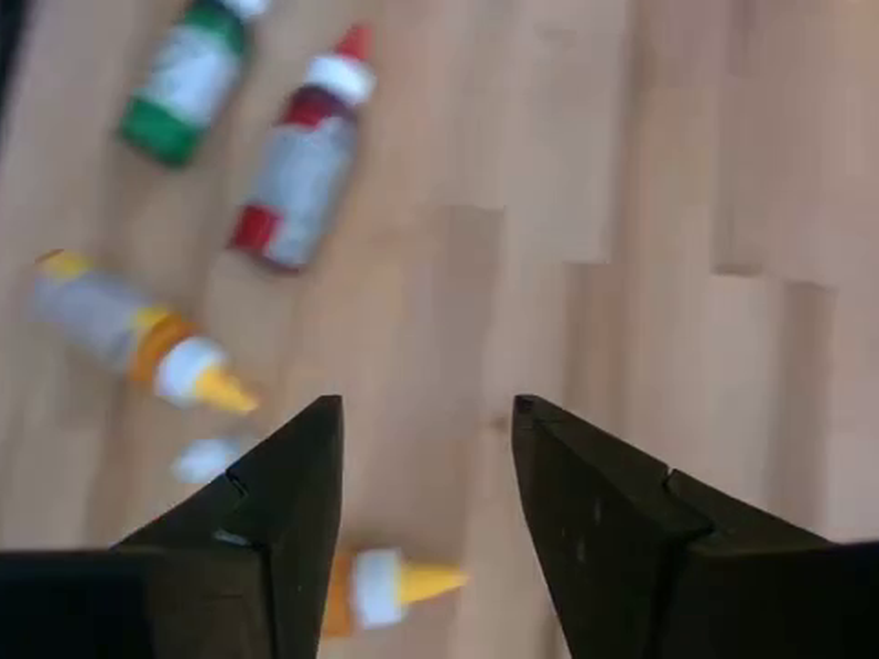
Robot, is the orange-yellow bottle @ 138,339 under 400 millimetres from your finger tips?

yes

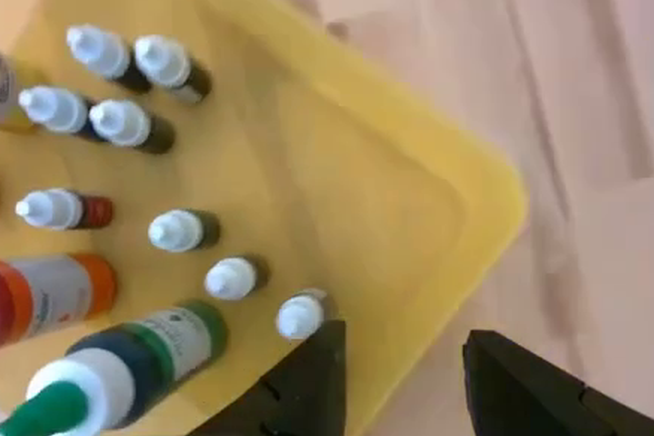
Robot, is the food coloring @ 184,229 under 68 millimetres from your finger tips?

no

